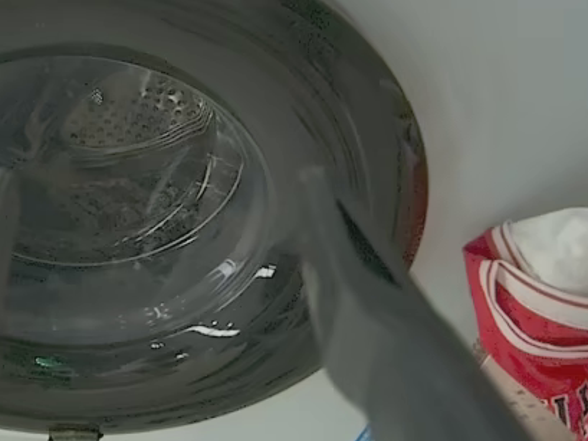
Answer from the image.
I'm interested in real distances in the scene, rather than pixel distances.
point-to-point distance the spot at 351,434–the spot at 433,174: 35 centimetres.
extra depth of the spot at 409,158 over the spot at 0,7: 12 centimetres.
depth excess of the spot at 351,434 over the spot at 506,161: 23 centimetres.
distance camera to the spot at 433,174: 56 centimetres.
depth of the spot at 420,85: 50 centimetres.
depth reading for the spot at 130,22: 39 centimetres.
